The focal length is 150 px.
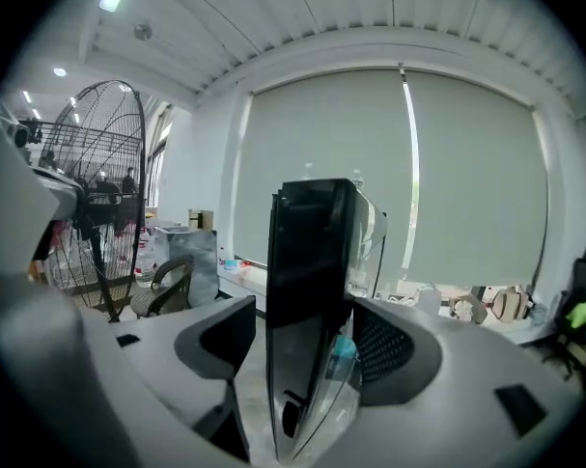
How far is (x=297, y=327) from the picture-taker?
9.8 cm

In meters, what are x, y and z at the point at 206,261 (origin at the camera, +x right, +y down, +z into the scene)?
(-0.911, 0.286, 1.409)

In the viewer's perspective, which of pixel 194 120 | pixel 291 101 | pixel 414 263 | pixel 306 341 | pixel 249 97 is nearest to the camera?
pixel 306 341

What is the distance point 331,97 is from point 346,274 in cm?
165.1

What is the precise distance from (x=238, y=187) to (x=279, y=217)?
1712 mm

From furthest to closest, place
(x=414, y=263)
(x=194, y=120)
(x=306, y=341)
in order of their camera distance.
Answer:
(x=194, y=120), (x=414, y=263), (x=306, y=341)

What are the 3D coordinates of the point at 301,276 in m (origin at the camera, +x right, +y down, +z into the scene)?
(0.006, 0.028, 0.095)

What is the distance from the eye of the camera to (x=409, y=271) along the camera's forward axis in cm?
91.6

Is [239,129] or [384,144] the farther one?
[239,129]

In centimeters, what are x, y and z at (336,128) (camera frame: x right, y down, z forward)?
(36.8, -91.4, 106.3)

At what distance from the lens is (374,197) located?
1001 mm

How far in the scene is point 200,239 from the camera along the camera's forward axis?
132.6 centimetres

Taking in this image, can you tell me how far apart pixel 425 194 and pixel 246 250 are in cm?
176.5

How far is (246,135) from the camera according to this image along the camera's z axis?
1508mm

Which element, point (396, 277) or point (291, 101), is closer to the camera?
point (396, 277)

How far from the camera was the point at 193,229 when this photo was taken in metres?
1.431

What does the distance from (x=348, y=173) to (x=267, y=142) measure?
0.920 m

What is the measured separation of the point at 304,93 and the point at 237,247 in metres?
1.878

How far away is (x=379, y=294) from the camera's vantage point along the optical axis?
3.086ft

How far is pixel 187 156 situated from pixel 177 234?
4.806ft

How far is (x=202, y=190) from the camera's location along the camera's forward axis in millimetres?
1598

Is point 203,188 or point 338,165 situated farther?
point 203,188

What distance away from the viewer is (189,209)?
5.795 feet
